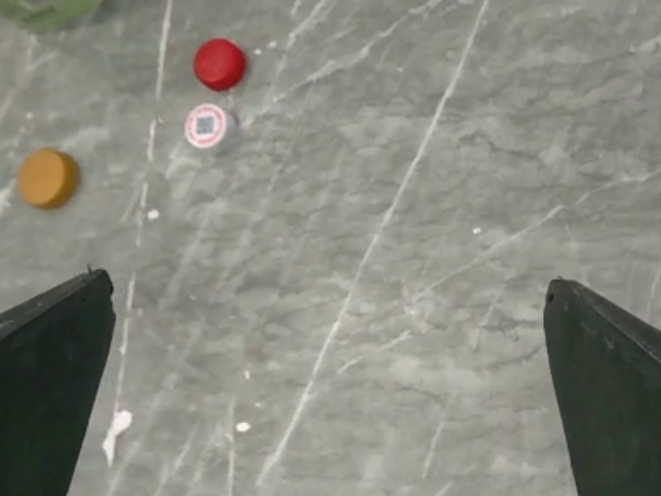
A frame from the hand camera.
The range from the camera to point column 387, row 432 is 40.3 centimeters.
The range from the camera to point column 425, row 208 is 41.4 centimeters.
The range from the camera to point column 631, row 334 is 10.8 centimeters.
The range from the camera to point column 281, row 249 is 43.8 centimeters.
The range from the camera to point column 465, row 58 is 41.9 centimeters.
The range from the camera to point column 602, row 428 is 11.4 centimeters.
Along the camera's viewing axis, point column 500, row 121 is 40.7 centimeters out.
